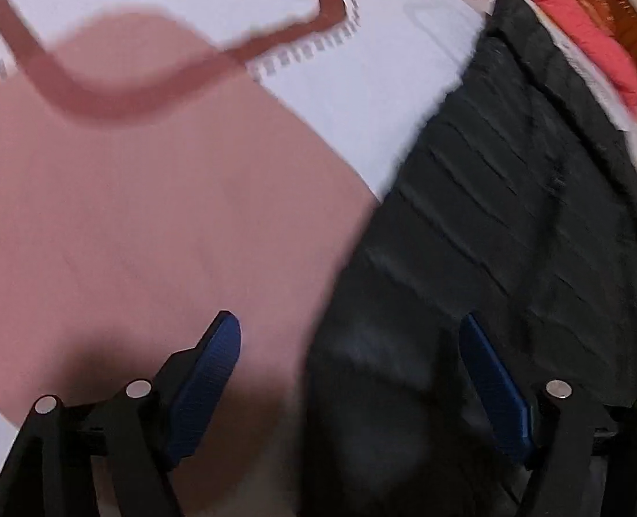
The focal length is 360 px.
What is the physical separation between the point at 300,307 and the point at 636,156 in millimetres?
942

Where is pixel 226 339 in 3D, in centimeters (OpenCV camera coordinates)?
(-2.8, 2.4, 10.3)

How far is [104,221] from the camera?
0.354ft

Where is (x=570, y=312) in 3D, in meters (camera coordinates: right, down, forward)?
(0.140, 0.033, 0.164)

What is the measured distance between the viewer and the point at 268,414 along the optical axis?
0.113m

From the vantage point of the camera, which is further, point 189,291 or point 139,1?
point 139,1

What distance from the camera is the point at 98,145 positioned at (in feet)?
0.373

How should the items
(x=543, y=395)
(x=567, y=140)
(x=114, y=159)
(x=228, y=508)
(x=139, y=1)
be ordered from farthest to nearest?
(x=567, y=140) > (x=139, y=1) > (x=114, y=159) > (x=228, y=508) > (x=543, y=395)

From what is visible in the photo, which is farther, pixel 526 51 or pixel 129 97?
pixel 526 51

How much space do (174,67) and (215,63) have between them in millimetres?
22

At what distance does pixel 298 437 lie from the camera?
114mm

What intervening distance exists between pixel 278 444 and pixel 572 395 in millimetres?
91

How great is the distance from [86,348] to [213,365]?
46mm

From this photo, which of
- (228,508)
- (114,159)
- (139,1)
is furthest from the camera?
(139,1)

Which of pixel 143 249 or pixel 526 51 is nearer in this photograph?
pixel 143 249

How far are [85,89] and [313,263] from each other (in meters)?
0.126

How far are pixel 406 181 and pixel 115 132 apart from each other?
0.132m

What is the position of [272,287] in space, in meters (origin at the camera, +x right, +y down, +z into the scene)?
(-0.017, 0.011, 0.130)

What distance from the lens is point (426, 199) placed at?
0.530 ft

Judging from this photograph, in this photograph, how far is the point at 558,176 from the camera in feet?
0.708

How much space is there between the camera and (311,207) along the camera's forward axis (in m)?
0.147

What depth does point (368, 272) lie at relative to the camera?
140 millimetres

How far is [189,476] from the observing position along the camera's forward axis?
0.311 ft
